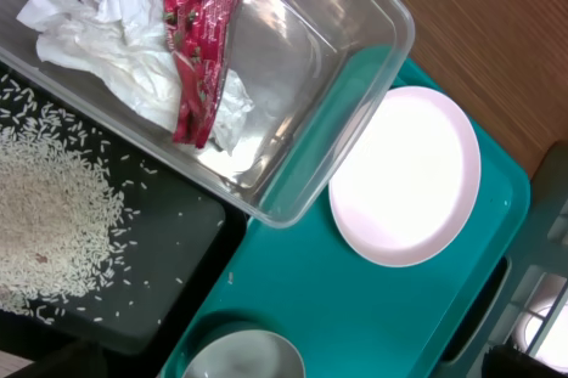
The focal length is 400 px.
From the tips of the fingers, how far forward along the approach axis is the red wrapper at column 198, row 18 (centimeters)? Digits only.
24.8

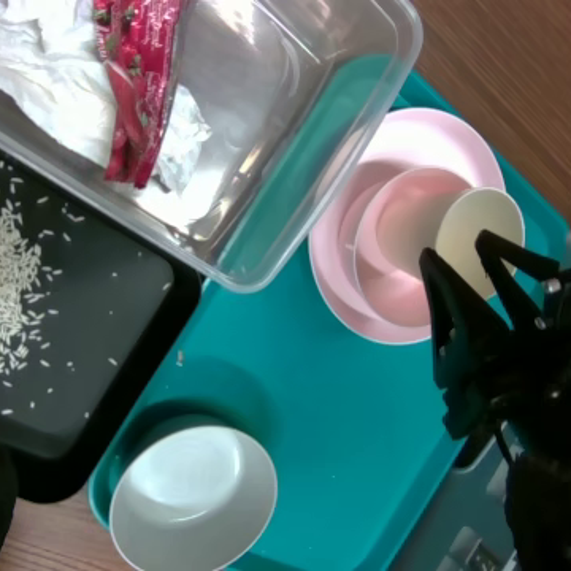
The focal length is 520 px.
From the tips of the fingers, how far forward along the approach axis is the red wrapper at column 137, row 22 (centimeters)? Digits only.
24.7

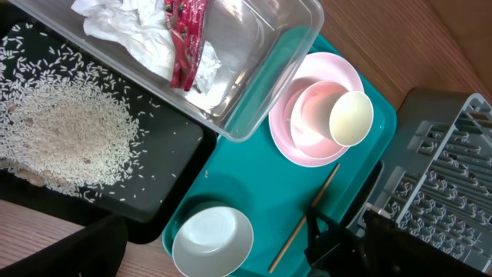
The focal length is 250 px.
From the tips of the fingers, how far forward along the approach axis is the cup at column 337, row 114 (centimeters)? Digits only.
24.5

